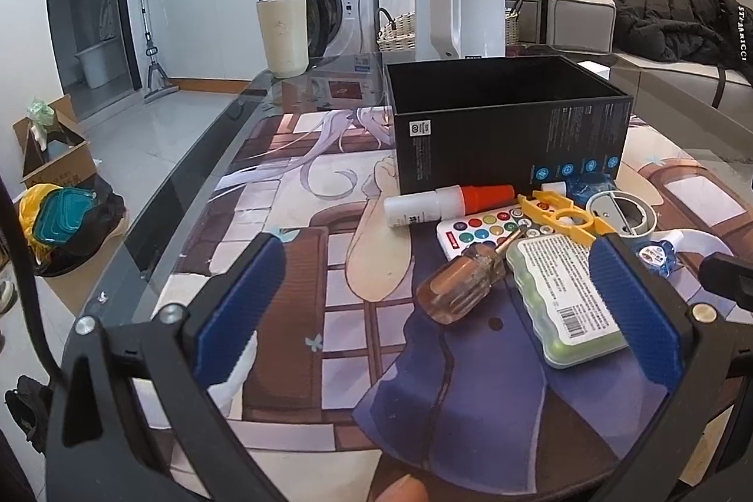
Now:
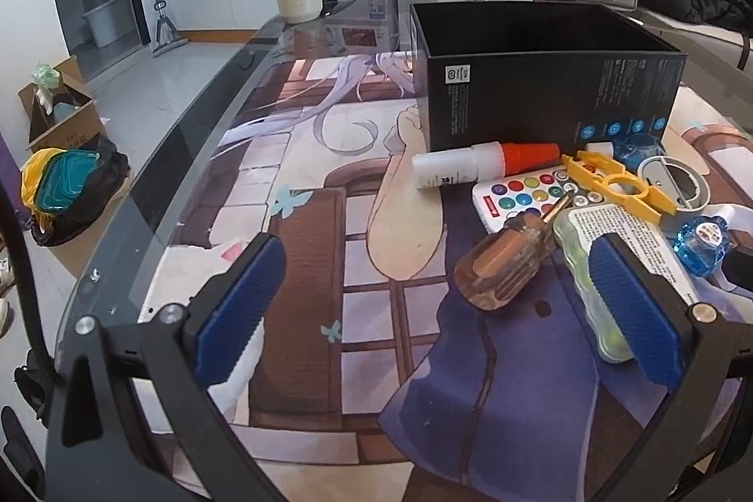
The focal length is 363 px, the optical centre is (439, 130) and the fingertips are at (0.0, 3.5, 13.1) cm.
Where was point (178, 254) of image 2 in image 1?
[180, 280]
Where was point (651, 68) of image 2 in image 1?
[598, 113]
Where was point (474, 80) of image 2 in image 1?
[434, 133]
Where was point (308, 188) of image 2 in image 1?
[295, 227]
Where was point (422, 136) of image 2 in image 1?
[395, 182]
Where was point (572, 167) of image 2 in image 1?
[526, 205]
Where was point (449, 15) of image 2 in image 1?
[417, 75]
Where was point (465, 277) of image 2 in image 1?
[426, 296]
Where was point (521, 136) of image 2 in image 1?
[480, 179]
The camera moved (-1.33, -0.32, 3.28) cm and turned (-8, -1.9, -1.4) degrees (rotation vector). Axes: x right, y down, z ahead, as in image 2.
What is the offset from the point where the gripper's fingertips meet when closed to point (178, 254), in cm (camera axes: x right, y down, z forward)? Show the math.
In image 1: (180, 280)
Lens distortion: too large to triangulate
Depth by eye ≈ 15.4 cm
Right of the camera ≈ -14.5 cm
Down from the camera ≈ 6.9 cm
Offset = (right, down, depth) - fingertips = (-14.5, 6.9, 15.4) - (0.0, 3.5, 13.1) = (-14.5, 3.4, 2.3) cm
Would the fingertips close on that exact spot? no
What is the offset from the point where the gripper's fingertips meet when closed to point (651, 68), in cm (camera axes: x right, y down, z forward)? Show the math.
In image 1: (598, 113)
Lens distortion: too large to triangulate
Depth by eye ≈ 19.9 cm
Right of the camera ≈ 13.4 cm
Down from the camera ≈ -3.9 cm
Offset = (right, down, depth) - fingertips = (13.4, -3.9, 19.9) - (0.0, 3.5, 13.1) = (13.4, -7.4, 6.8) cm
Would the fingertips close on that exact spot? no
